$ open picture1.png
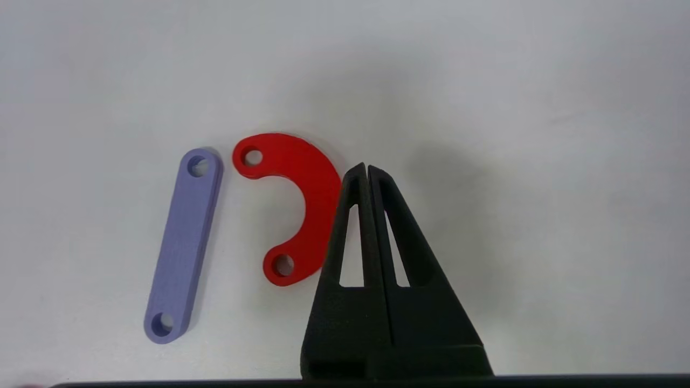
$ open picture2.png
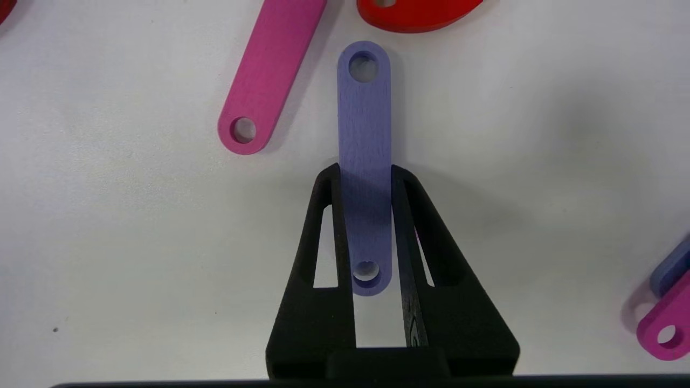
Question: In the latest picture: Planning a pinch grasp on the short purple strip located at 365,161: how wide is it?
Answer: 1.6 cm

